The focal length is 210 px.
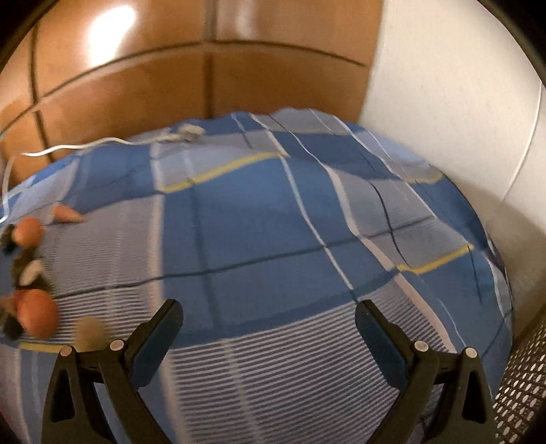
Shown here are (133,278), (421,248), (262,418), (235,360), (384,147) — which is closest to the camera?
(262,418)

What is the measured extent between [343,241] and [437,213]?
18.9cm

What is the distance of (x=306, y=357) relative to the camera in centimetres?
10.6

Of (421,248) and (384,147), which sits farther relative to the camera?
(384,147)

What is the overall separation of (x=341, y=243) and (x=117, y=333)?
181 mm

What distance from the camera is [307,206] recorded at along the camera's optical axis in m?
0.19

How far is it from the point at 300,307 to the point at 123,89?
0.43 meters

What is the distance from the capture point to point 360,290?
138 millimetres

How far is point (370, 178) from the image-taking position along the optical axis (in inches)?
9.93

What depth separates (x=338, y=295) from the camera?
0.14 meters

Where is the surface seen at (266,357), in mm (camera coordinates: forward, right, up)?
(105, -1, -67)

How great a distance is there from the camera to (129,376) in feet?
0.16

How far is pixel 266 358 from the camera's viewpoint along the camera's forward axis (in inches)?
4.11

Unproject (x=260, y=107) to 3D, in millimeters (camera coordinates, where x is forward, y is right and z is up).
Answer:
(370, -18, 267)

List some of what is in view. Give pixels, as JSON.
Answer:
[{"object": "fruits", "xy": [36, 315]}, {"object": "white wall", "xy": [461, 101]}, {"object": "perforated basket", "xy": [521, 393]}]

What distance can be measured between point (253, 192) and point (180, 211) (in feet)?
0.23

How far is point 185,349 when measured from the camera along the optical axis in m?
0.10

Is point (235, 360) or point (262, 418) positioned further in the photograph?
point (235, 360)
